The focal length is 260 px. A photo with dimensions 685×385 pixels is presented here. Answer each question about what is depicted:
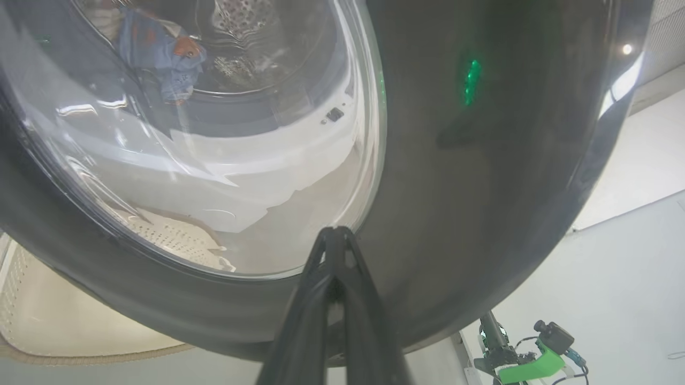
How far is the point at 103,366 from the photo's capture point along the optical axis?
1.362 ft

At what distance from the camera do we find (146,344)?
18.55 inches

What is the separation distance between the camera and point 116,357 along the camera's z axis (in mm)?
422

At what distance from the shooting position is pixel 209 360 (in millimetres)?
544

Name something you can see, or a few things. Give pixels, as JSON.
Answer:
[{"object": "glass", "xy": [160, 53]}]

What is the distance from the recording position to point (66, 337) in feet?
1.306
